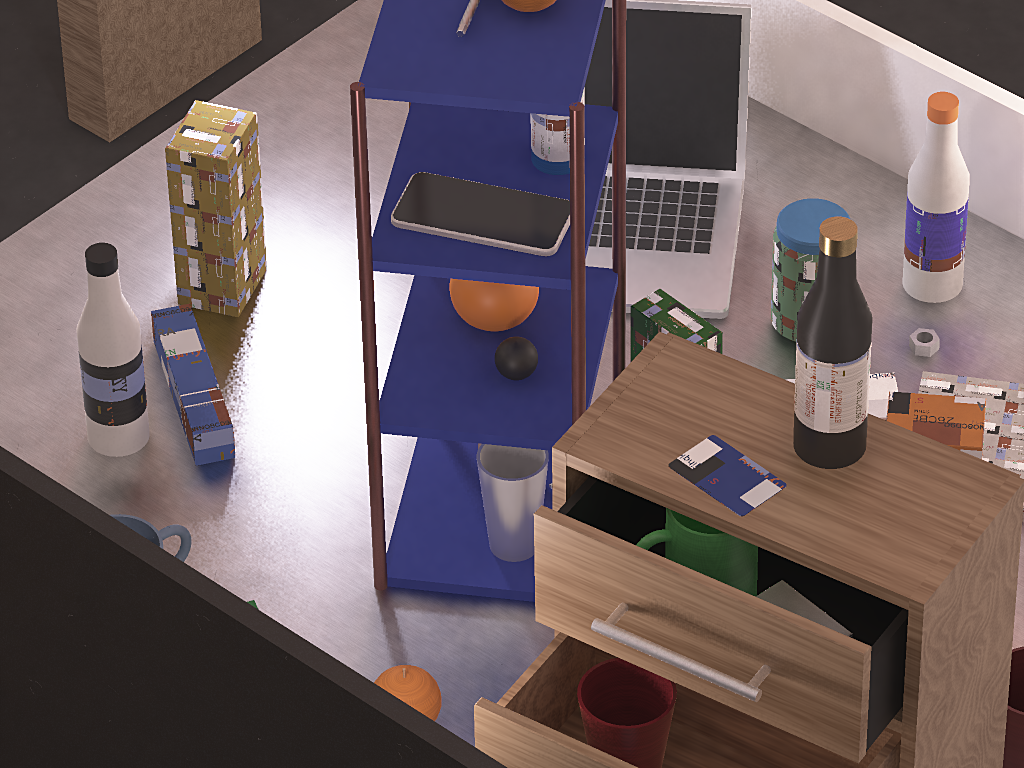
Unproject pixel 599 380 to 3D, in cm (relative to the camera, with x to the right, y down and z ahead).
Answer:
(8.5, -0.3, 455.8)

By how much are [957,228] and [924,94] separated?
7.19 inches

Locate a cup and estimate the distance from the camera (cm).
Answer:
(627, 711), 395.3 cm

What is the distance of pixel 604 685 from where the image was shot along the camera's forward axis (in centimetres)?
393.2

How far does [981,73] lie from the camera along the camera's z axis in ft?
19.35

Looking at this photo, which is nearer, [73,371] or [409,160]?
[409,160]

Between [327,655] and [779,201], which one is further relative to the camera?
[779,201]

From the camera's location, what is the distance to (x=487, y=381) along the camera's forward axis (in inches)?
167.43

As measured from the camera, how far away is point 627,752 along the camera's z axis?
3.89 metres

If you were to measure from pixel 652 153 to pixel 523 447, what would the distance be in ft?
2.12

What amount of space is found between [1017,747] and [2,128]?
2.13m

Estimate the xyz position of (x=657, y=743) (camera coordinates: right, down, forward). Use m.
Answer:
(0.121, 0.300, 3.896)

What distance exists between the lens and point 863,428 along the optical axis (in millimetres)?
3807

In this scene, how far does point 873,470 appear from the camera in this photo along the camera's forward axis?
3.81 meters

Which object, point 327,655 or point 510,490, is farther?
point 510,490

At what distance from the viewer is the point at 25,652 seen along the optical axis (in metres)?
4.00

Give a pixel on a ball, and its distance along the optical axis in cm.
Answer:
(516, 358), 422.6 cm

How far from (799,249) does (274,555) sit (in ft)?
1.95

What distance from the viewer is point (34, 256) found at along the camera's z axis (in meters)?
4.71
